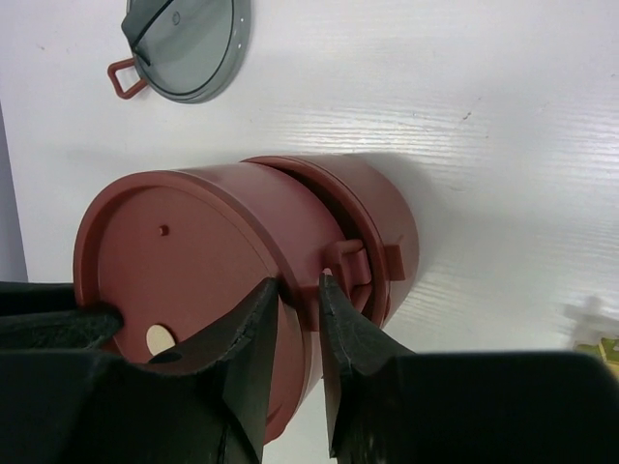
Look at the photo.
[request] Which of the two, the point at (302,97) or the point at (464,207), is further from the camera?
[reply] The point at (302,97)
[request] Please report the distance between the lens and the point at (573,122).
[reply] 225 millimeters
[request] Distance of the point at (225,52) from the lens?
[reply] 324 millimeters
[request] Estimate depth: the point at (319,430).
[reply] 382 millimeters
[request] i need the depth for the point at (169,143)
[reply] 405 millimeters
[request] Range to the point at (41,149)?
[reply] 532 millimeters
